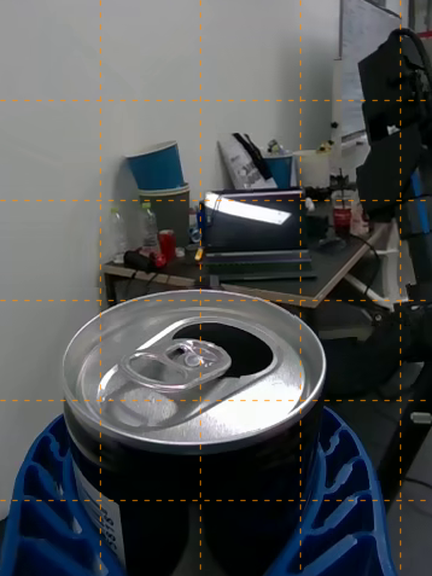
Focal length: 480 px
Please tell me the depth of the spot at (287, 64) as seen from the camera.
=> Around 276 centimeters.
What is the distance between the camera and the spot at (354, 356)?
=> Around 38 centimeters.
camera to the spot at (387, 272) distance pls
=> Around 197 centimeters.
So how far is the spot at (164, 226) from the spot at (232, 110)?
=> Around 90 centimeters.
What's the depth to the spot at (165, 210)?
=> Around 171 centimeters.
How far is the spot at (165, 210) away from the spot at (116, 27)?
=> Around 66 centimeters.
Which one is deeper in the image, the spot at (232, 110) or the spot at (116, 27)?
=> The spot at (232, 110).
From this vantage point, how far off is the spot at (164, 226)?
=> Around 173 centimeters.
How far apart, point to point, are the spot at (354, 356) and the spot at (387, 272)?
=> Around 170 centimeters.
